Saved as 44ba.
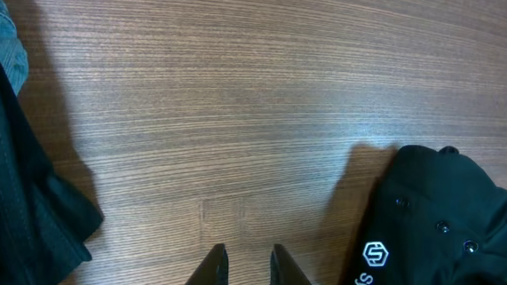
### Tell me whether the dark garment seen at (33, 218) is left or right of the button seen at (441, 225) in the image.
Left.

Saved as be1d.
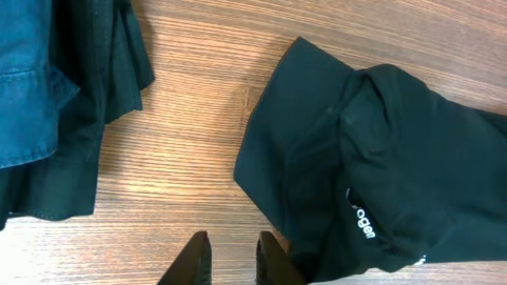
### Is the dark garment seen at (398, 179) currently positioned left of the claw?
No.

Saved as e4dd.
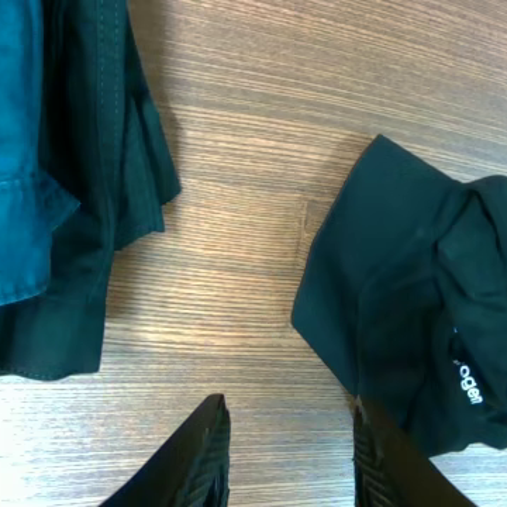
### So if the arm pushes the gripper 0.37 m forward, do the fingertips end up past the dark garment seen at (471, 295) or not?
Yes.

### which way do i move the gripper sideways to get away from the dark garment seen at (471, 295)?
Left.

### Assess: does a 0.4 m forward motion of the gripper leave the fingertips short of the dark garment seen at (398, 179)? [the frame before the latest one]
No.

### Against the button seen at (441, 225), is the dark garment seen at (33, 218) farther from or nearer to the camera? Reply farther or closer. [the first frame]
Closer.

